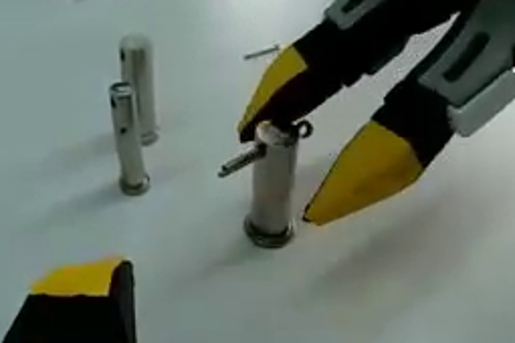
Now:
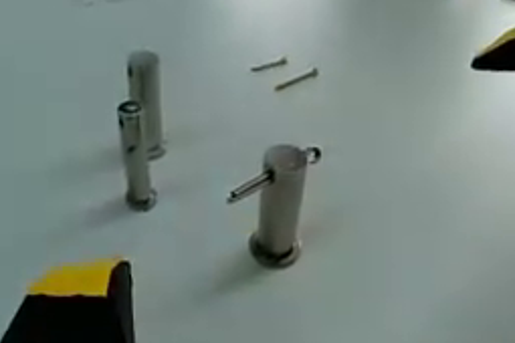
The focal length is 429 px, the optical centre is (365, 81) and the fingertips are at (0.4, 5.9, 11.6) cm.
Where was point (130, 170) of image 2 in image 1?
[122, 155]
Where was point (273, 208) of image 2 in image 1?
[266, 188]
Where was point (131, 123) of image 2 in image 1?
[123, 103]
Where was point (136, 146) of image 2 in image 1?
[128, 128]
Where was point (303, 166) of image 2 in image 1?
[295, 141]
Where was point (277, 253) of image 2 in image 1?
[272, 233]
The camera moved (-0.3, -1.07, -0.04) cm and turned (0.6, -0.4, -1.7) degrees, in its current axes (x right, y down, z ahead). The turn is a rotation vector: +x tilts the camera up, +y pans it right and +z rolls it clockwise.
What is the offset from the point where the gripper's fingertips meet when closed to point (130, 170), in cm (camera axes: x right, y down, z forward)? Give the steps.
Same point in image 1: (122, 155)
Lens distortion: too large to triangulate
Depth ≈ 19.1 cm
Right of the camera ≈ -12.0 cm
Down from the camera ≈ 4.5 cm
From the fingertips = (right, down, depth) − fingertips = (-12.0, 4.5, 19.1) − (0.4, 5.9, 11.6) = (-12.4, -1.4, 7.5) cm
Between the fingers? no
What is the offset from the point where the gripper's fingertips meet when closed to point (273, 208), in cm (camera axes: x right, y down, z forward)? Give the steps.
Same point in image 1: (266, 188)
Lens distortion: too large to triangulate
Depth ≈ 18.4 cm
Right of the camera ≈ -4.2 cm
Down from the camera ≈ 5.7 cm
From the fingertips = (right, down, depth) − fingertips = (-4.2, 5.7, 18.4) − (0.4, 5.9, 11.6) = (-4.6, -0.2, 6.8) cm
Between the fingers? no
